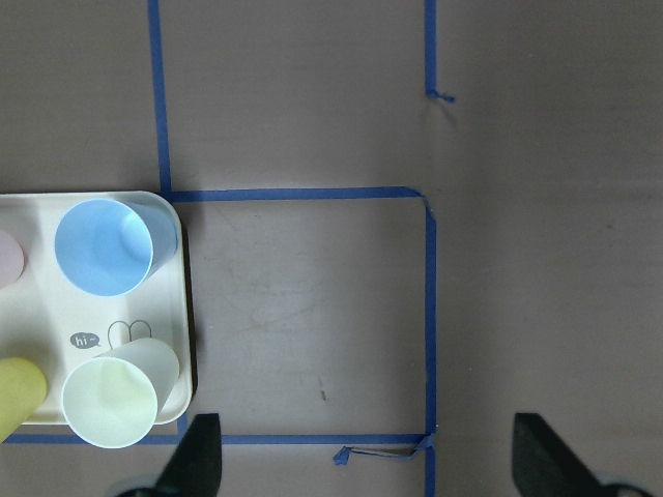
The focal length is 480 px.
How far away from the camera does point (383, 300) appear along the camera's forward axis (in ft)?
1.471

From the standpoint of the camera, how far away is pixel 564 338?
1.471 feet

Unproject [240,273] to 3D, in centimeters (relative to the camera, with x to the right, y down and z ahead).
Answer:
(-8.7, 2.2, 44.9)

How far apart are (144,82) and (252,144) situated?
0.110 meters

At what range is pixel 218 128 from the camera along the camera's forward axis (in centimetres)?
43.2

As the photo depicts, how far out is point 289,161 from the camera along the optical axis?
0.433 metres

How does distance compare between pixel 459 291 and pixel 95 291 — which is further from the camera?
pixel 459 291

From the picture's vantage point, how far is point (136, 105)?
16.94 inches

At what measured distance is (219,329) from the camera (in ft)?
1.501

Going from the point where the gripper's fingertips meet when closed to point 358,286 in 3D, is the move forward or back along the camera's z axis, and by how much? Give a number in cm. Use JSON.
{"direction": "forward", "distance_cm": 28.7}

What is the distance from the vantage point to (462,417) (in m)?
0.461

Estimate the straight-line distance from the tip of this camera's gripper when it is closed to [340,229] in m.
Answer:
0.291

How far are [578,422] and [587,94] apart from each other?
11.98 inches

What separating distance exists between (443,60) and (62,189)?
0.364 meters

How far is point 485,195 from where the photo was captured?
0.432m

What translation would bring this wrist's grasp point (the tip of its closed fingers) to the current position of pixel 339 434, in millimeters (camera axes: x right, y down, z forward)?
(-7, 121, 306)

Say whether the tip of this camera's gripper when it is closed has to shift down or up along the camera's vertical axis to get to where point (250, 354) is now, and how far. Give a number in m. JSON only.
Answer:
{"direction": "down", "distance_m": 0.042}

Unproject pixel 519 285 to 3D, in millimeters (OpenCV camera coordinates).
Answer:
(171, 32, 443)

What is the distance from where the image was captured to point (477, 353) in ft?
1.485

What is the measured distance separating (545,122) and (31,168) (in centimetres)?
46.6

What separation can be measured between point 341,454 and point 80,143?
14.98 inches

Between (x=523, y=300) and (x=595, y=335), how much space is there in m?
0.076

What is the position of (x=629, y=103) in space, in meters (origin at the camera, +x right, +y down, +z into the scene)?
(0.258, -0.129, 0.418)

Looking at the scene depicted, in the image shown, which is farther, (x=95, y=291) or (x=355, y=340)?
(x=355, y=340)
